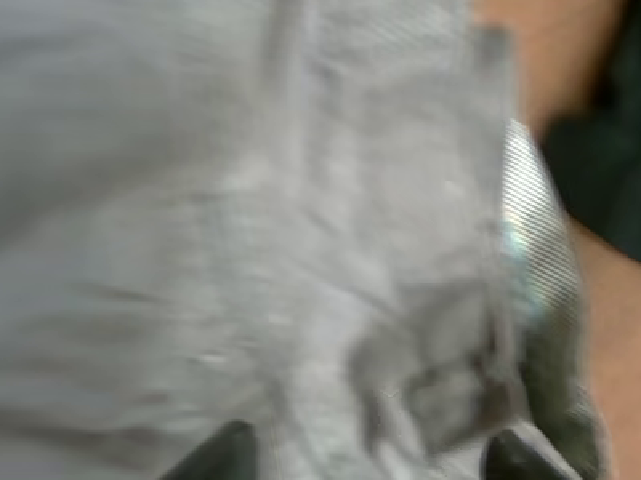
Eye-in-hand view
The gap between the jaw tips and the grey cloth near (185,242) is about 6in.
